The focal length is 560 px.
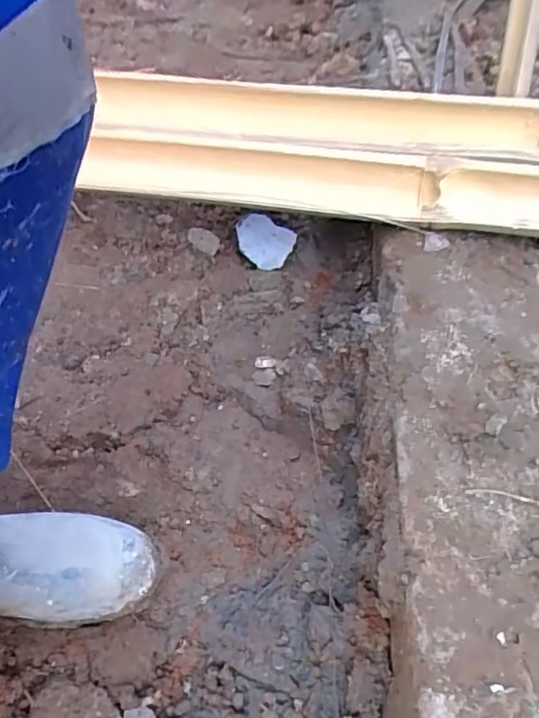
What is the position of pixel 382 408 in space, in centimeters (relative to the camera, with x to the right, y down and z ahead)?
(9.5, 5.0, 49.9)

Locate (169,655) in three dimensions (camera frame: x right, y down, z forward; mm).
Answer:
(-92, 273, 465)

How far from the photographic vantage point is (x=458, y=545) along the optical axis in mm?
402

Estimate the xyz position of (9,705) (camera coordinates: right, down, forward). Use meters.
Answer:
(-0.219, 0.293, 0.410)

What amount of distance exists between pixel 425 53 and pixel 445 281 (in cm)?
43.2

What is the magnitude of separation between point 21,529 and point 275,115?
487mm

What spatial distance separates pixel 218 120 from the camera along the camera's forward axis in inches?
25.48

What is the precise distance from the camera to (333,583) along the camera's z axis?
49.6cm

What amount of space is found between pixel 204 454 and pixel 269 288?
0.241m

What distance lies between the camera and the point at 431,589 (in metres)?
0.377

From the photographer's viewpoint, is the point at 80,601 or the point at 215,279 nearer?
the point at 80,601

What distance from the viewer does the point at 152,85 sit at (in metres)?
0.658

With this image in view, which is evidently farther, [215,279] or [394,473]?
[215,279]

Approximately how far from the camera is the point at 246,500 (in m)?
0.537

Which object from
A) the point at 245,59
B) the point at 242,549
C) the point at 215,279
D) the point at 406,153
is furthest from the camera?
the point at 245,59

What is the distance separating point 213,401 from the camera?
2.013 ft

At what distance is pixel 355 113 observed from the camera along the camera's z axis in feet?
2.037

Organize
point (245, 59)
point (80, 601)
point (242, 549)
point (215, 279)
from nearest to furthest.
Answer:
1. point (80, 601)
2. point (242, 549)
3. point (215, 279)
4. point (245, 59)

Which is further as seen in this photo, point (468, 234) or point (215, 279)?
point (215, 279)

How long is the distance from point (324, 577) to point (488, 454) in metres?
0.179

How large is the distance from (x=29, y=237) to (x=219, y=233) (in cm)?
53.6

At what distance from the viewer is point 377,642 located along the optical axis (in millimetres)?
430

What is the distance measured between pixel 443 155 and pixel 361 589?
415mm
